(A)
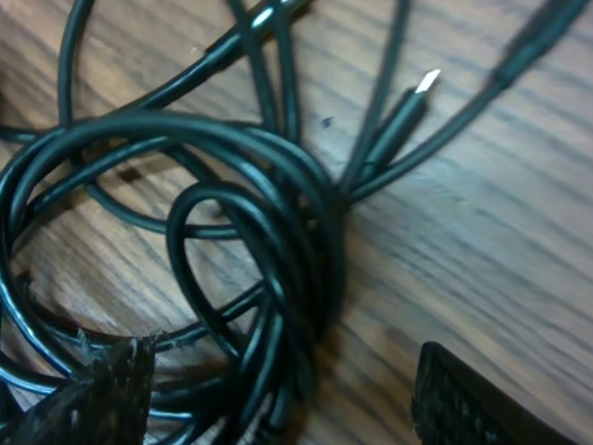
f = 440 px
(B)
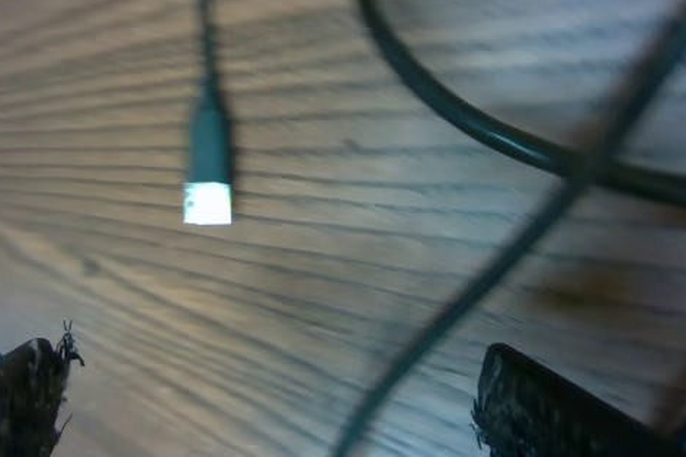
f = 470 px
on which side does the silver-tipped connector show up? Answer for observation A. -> right
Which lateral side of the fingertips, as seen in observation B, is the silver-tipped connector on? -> left
